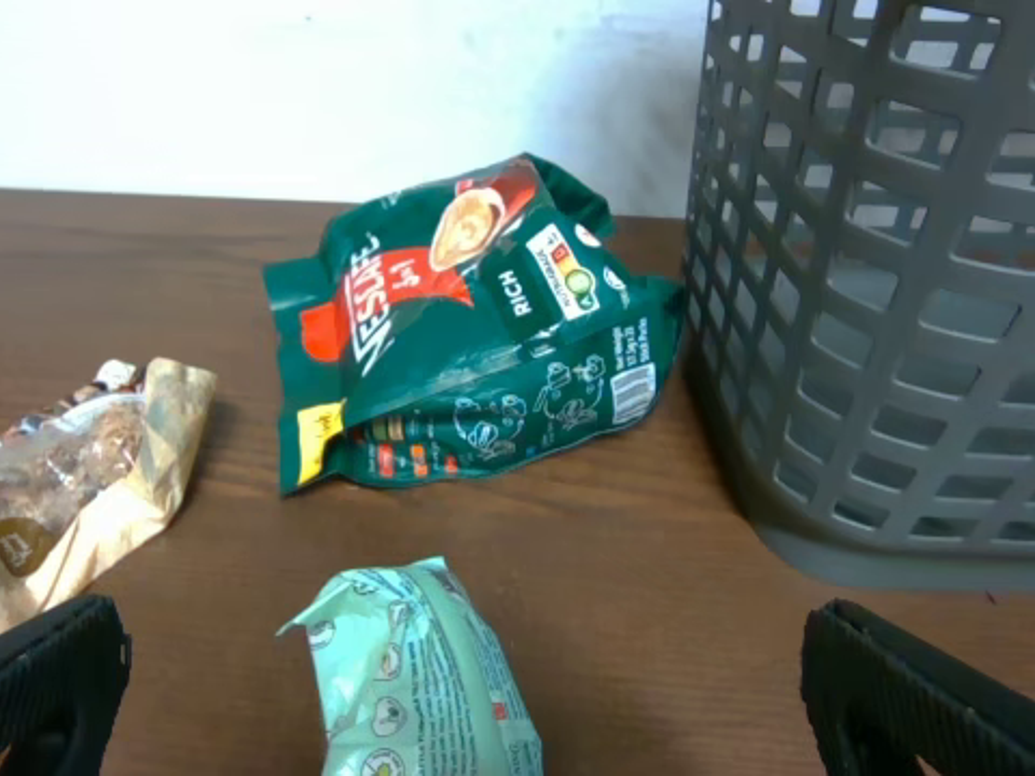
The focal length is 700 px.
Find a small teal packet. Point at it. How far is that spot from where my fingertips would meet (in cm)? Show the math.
Where the fingertips would meet: pixel (454, 636), depth: about 9.5 cm
Small teal packet: pixel (425, 714), depth: about 20.1 cm
Forward = object depth - fingertip depth = 20.1 - 9.5 = 10.6 cm
Right of the fingertips: about -0.9 cm
Down from the fingertips: about 6.0 cm
Straight-line distance = sqrt(forward^2 + right^2 + down^2) = sqrt(10.6^2 + (-0.9)^2 + 6.0^2) = 12.2 cm
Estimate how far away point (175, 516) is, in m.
0.319
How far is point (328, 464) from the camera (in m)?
0.327
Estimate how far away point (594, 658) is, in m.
0.268
